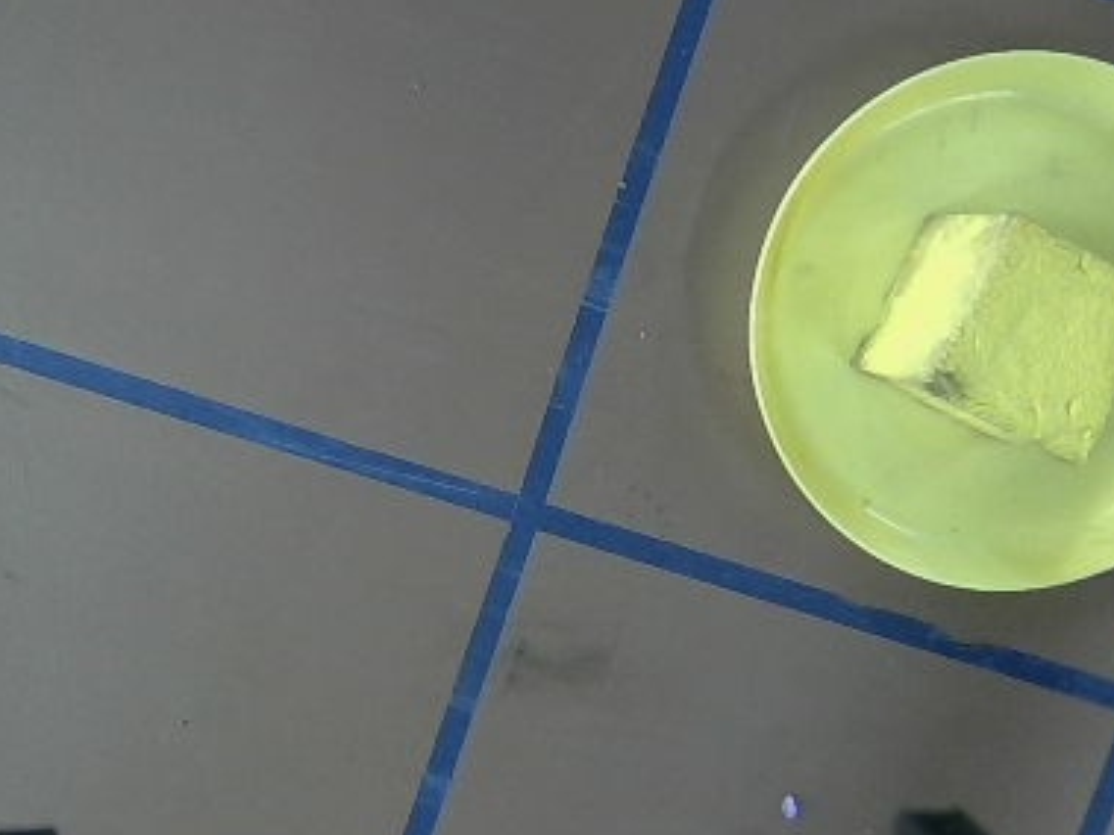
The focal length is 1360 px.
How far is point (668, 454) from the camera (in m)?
0.48
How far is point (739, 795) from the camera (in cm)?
49.7
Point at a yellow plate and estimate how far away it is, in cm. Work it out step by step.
Location: (1068, 139)
Endpoints: (1014, 54), (1014, 589)
Apparent span = 589 - 54 = 535 px
Real span ≈ 18.6 cm
Distance from the camera = focal length · real span / apparent span = 1360 · 18.6 / 535 = 47.3 cm
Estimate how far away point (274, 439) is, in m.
0.48
